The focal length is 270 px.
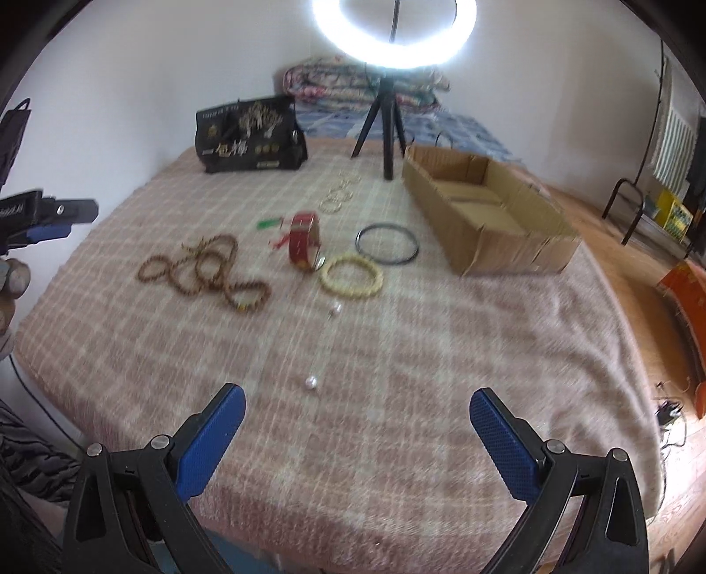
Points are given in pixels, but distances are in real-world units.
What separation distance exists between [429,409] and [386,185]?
13.80 inches

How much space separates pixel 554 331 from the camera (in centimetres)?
21.8

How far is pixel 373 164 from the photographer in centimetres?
47.2

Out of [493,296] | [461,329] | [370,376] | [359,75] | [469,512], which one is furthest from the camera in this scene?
[359,75]

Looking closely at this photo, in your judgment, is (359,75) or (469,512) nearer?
(469,512)

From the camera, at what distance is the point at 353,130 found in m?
0.729

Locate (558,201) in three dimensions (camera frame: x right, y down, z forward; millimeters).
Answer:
(1272, -658, 1249)

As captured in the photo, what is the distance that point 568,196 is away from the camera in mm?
1355

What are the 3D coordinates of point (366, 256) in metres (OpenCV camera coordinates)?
(0.013, -0.053, 0.282)

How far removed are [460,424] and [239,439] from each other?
156 millimetres

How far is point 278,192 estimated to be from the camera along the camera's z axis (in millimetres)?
387

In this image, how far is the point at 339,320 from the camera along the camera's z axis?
0.230m

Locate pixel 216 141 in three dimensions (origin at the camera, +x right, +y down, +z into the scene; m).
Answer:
(-0.282, -0.337, 0.424)

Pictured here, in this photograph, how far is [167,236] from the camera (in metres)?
0.317

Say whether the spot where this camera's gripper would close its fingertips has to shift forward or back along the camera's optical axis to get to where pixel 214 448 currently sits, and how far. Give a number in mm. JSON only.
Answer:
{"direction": "back", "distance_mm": 55}

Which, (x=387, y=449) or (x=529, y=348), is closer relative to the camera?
(x=387, y=449)

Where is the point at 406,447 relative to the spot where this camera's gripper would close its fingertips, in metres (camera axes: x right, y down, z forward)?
(0.033, 0.058, 0.033)

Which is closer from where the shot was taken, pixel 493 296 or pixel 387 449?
pixel 387 449

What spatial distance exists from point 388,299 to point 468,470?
0.160 m

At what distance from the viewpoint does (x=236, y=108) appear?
1.241 feet

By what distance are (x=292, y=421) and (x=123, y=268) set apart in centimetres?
33.1

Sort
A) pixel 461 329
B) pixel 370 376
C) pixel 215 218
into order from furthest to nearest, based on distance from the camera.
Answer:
pixel 215 218
pixel 461 329
pixel 370 376

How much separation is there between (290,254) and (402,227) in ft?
0.493

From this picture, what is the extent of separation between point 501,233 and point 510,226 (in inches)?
6.41

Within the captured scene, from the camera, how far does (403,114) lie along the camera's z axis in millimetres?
993

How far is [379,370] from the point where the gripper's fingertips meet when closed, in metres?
0.074

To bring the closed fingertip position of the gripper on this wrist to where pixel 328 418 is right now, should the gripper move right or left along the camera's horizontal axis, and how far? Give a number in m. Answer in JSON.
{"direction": "left", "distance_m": 0.019}
